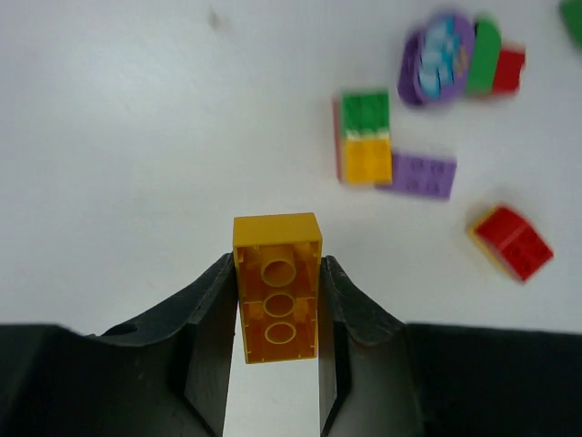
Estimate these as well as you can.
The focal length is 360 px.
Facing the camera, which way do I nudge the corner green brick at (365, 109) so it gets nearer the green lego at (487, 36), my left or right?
Left.

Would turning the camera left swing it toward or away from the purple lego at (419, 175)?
Away from.

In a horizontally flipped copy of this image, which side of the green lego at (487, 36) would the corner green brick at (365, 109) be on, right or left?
Right.

